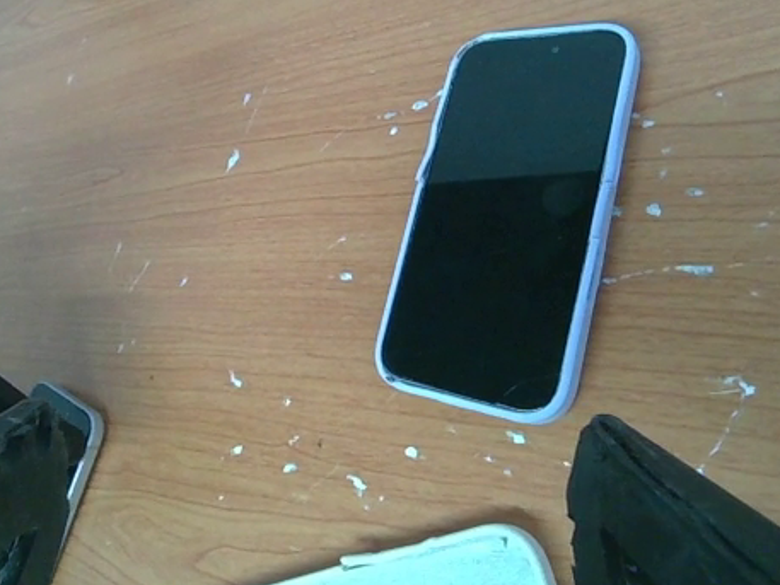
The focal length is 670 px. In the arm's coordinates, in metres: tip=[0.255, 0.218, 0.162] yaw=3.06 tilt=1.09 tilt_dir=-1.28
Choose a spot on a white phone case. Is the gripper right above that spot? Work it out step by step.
White phone case: pixel (560, 403)
Where the gripper would land: (606, 500)
Gap right in the picture ~ -0.005 m
Gap up in the picture ~ 0.029 m
Picture right, in the arm's axes = (cos(yaw), sin(yaw)) = (cos(3.06), sin(3.06)) = (-0.997, 0.082)
Picture up, in the arm's axes = (-sin(yaw), cos(yaw)) = (-0.082, -0.997)
Move = gap right * picture right + gap up * picture up = -0.005 * (-0.997, 0.082) + 0.029 * (-0.082, -0.997) = (0.003, -0.029) m
New position = tip + move = (0.255, 0.218) + (0.003, -0.029) = (0.258, 0.189) m
Length of the move = sqrt(0.003**2 + (-0.029)**2) = 0.029 m
Lined up (within 0.02 m)? 0.029 >= 0.02, so no
